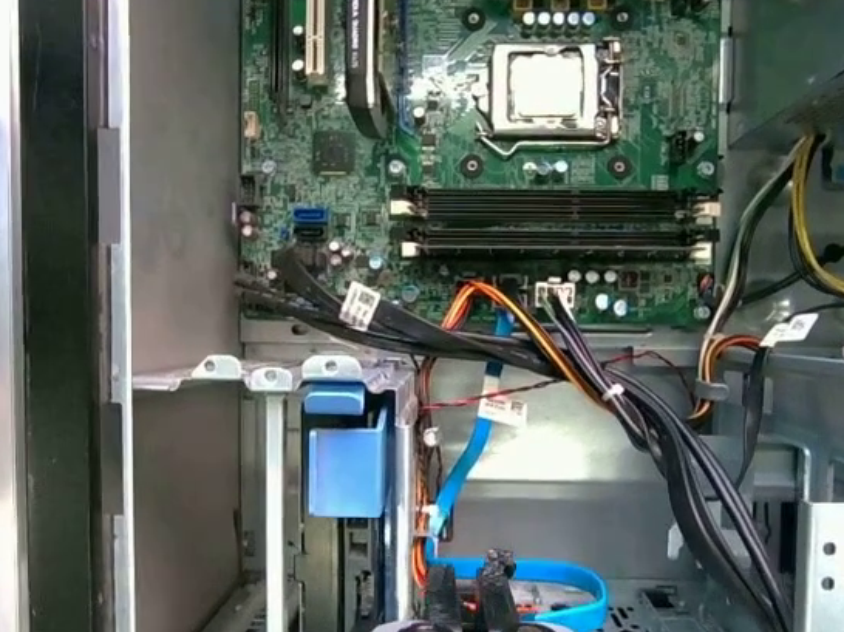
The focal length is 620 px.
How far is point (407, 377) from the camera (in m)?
0.233
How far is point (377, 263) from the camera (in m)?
0.308
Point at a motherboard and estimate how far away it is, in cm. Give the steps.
Location: (503, 129)
Opposite edges: (243, 149), (718, 149)
Apparent span = 718 - 243 = 475 px
Real span ≈ 24.1 cm
Distance from the camera = focal length × real span / apparent span = 620 × 24.1 / 475 = 31.5 cm
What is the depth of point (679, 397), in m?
0.320
